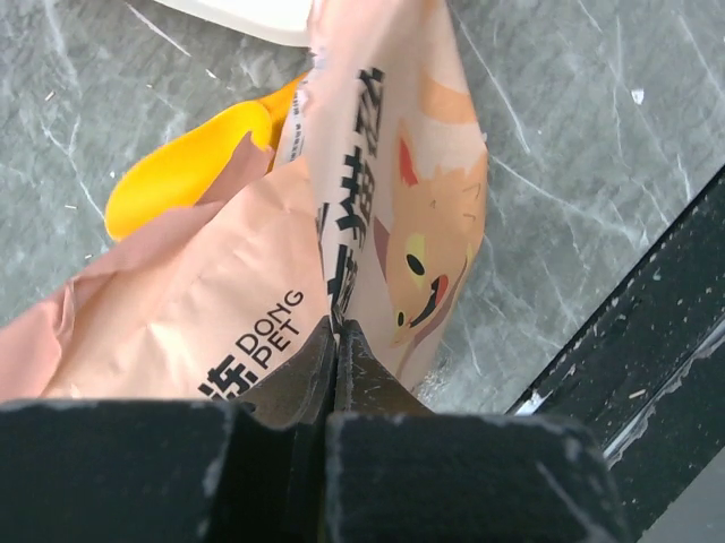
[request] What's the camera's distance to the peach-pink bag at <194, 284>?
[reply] approximately 178 millimeters
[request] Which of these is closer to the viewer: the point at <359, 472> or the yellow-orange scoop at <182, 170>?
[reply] the point at <359, 472>
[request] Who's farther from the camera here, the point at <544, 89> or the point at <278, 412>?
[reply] the point at <544, 89>
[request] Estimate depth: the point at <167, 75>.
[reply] approximately 314 millimeters
